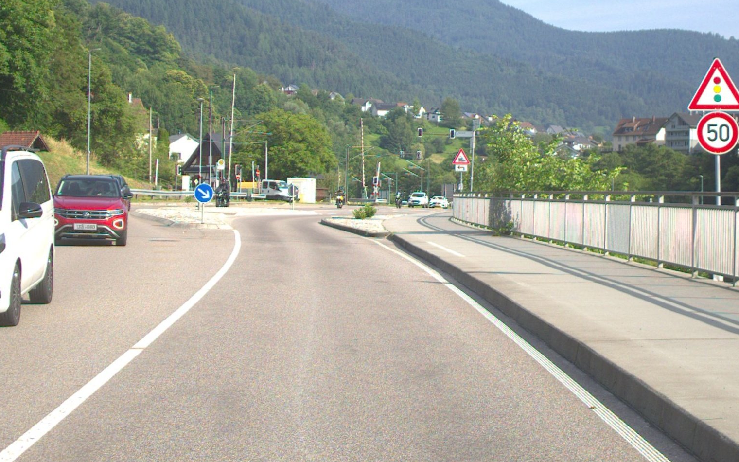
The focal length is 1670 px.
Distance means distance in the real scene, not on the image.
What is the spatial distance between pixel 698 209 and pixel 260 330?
30.6 ft

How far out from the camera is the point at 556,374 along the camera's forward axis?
516 inches

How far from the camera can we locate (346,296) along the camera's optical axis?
21481 mm

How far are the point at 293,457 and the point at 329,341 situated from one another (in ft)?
21.3

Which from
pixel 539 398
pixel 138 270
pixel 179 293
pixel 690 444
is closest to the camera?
pixel 690 444

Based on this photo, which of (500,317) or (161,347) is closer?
(161,347)

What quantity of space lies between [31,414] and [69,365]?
2.77 m

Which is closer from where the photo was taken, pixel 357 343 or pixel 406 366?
pixel 406 366

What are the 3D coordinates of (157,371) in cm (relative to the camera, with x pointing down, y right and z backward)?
(109, -165, -1299)

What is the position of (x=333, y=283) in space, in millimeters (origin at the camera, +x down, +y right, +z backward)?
(764, -526, -24432)

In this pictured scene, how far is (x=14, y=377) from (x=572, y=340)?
5.17 m

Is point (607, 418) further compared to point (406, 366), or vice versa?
point (406, 366)

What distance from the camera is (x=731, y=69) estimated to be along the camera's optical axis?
2322 centimetres

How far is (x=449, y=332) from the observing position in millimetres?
16706

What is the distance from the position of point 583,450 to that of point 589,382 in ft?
10.6

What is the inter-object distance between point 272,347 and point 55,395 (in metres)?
3.72

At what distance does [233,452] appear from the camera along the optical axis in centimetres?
936

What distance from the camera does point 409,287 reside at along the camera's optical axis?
2397cm

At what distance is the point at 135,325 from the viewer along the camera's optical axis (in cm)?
1690

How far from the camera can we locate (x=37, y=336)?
1577 centimetres

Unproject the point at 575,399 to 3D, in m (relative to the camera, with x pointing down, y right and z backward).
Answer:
(1.17, 1.44, -11.65)

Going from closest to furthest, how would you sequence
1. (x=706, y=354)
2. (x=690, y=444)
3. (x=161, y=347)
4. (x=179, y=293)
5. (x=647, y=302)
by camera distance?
(x=690, y=444), (x=706, y=354), (x=161, y=347), (x=647, y=302), (x=179, y=293)

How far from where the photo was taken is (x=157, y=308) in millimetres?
18995
